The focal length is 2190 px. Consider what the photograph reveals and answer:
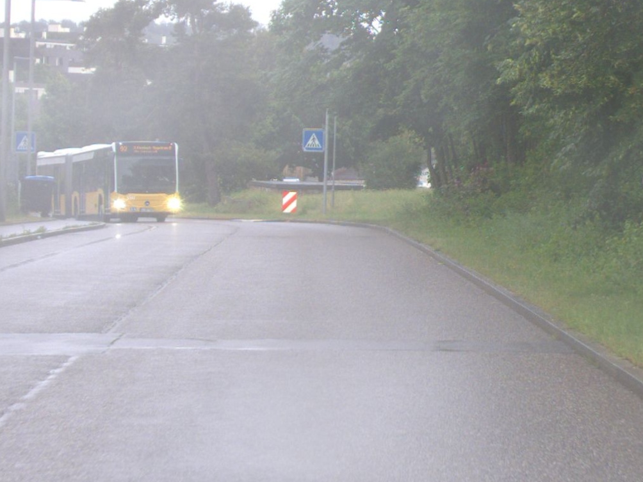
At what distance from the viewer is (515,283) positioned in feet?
77.8

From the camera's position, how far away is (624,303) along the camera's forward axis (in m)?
18.7

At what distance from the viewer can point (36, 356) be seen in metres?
15.2

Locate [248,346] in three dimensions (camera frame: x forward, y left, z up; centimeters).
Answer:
(1618, 54, -77)

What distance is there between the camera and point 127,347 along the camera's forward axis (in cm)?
1599

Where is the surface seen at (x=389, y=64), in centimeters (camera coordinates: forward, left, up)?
(6479, -199, 518)

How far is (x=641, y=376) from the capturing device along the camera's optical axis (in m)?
14.2

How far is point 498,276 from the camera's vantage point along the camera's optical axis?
25704 millimetres

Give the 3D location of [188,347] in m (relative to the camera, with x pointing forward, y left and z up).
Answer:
(16.09, 0.97, -0.77)

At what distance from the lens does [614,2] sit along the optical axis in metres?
20.7

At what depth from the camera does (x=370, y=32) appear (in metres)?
63.1

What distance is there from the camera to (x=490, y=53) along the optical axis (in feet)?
133
